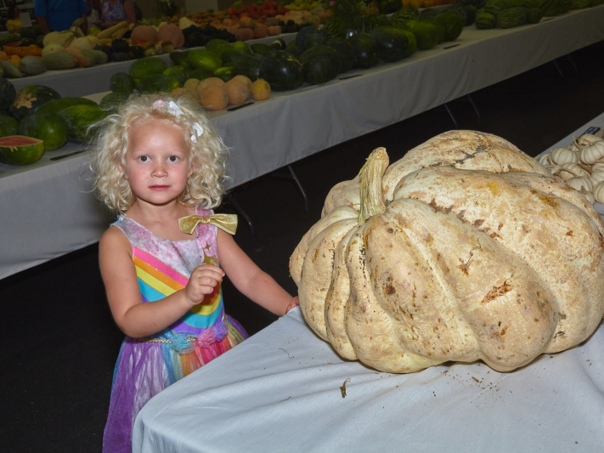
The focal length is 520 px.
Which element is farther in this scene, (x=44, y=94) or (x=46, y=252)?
(x=44, y=94)

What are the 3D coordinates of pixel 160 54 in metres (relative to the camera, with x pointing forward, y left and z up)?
(4.77, 1.27, 1.55)

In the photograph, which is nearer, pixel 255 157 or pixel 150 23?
pixel 255 157

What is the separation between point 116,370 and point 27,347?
131 centimetres

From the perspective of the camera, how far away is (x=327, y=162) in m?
4.76

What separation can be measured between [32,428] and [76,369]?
1.14ft

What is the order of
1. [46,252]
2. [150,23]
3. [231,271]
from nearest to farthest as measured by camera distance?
1. [231,271]
2. [46,252]
3. [150,23]

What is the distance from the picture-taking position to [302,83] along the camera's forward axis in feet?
12.1

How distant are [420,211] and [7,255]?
210 cm

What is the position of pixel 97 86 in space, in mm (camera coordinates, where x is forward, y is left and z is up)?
(4445, 1713, 1174)

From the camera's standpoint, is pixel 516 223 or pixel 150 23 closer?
pixel 516 223

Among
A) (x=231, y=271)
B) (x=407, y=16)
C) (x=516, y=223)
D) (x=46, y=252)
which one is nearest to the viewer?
(x=516, y=223)

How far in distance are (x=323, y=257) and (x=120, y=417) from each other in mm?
857

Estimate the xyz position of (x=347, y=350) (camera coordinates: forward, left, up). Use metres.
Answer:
(1.09, -0.09, -0.26)

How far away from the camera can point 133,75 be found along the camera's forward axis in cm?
366

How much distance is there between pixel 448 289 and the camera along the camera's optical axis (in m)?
0.94

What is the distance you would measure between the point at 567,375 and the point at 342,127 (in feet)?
9.78

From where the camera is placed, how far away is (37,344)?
264 cm

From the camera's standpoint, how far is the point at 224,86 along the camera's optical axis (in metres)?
3.20

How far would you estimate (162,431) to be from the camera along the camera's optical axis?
0.99 metres

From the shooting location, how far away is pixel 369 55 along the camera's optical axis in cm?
383

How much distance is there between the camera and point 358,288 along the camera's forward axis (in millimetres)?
1005

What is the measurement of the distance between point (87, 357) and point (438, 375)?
1.96 meters
